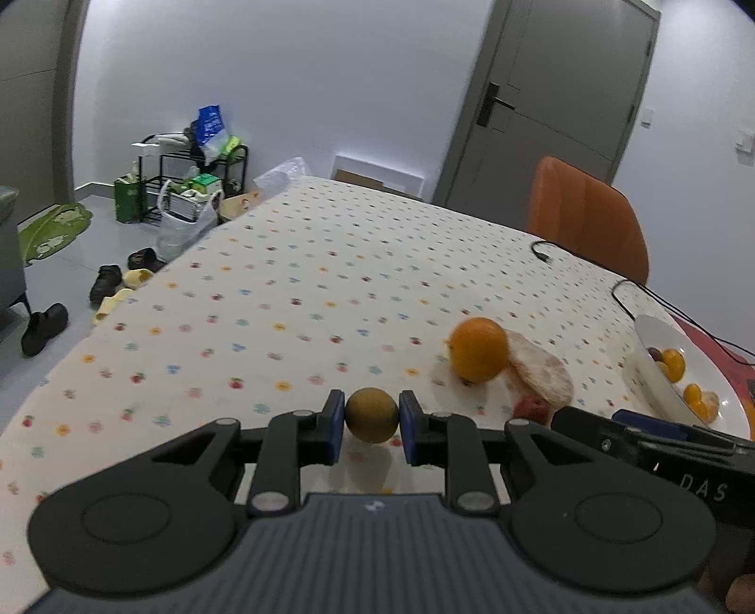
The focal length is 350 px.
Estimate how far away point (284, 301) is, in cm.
25.2
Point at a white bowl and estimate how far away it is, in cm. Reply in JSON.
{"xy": [654, 373], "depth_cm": 24.4}
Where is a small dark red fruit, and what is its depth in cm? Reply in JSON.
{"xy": [533, 407], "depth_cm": 19.6}
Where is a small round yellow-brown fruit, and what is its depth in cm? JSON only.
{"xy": [372, 414], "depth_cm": 13.4}
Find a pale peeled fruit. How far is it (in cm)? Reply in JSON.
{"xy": [543, 371], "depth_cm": 22.7}
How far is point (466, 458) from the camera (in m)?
0.077
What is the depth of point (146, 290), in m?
0.219
